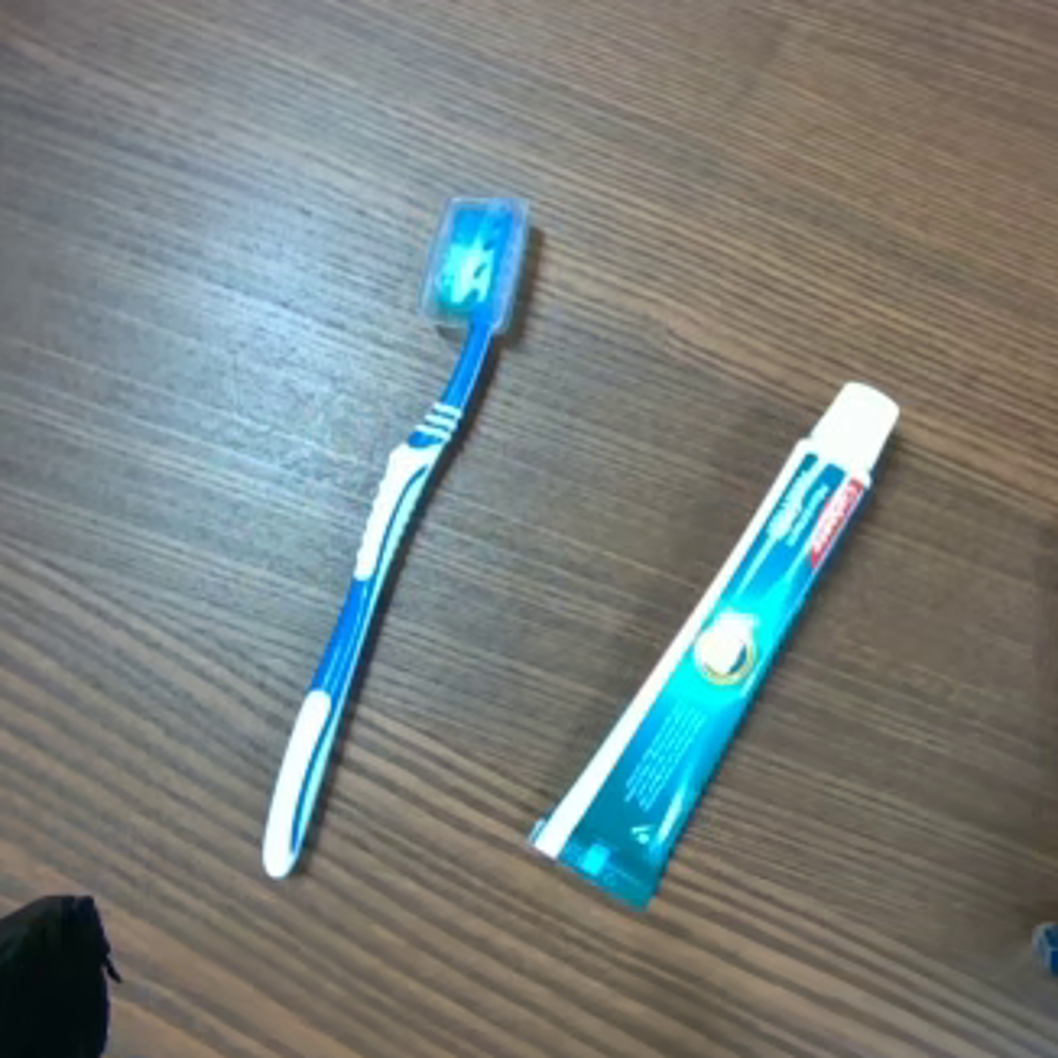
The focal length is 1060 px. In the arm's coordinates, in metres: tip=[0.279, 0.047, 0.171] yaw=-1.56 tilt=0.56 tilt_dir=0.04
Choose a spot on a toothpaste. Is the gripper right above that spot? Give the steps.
Toothpaste: at (611, 822)
Going straight down, the gripper lands at: (626, 781)
Offset right in the picture ≈ -0.004 m
Offset up in the picture ≈ -0.010 m
Picture right, in the arm's axes = (cos(yaw), sin(yaw)) = (cos(-1.56), sin(-1.56)) = (0.011, -1.000)
Picture up, in the arm's axes = (-sin(yaw), cos(yaw)) = (1.000, 0.011)
Move = offset right * picture right + offset up * picture up = -0.004 * (0.011, -1.000) + (-0.010) * (1.000, 0.011) = (-0.010, 0.004) m
Target = tip + move = (0.279, 0.047) + (-0.010, 0.004) = (0.269, 0.051) m
Distance to move = sqrt((-0.010)^2 + 0.004^2) = 0.011 m
Lined up (within 0.02 m)? 0.011 < 0.02, so yes
